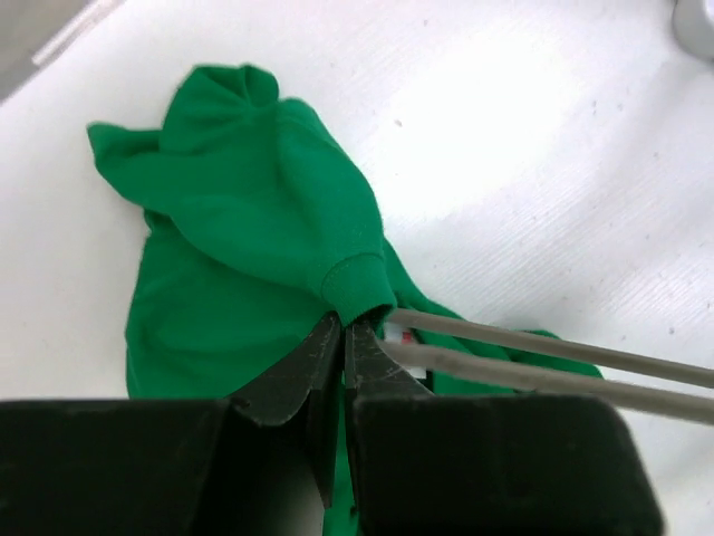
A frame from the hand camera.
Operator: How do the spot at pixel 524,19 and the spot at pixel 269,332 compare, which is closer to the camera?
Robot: spot at pixel 269,332
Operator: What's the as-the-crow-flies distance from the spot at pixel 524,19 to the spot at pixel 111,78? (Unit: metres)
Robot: 0.319
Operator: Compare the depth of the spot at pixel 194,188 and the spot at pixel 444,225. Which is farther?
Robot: spot at pixel 444,225
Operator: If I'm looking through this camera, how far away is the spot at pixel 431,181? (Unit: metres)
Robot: 0.328
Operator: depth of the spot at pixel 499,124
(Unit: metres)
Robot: 0.325
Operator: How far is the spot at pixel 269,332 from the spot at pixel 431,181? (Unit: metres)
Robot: 0.167
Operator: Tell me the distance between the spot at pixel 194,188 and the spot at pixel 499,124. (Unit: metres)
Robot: 0.222
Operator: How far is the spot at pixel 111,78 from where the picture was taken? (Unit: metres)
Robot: 0.336
